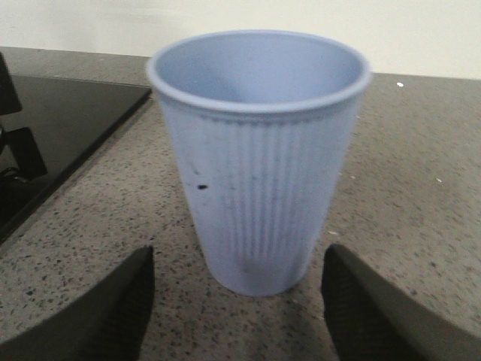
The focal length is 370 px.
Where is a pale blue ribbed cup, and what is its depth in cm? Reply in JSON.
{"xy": [222, 89], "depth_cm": 17.9}
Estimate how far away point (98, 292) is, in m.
0.085
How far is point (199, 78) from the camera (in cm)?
16.8
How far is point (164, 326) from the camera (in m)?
0.168
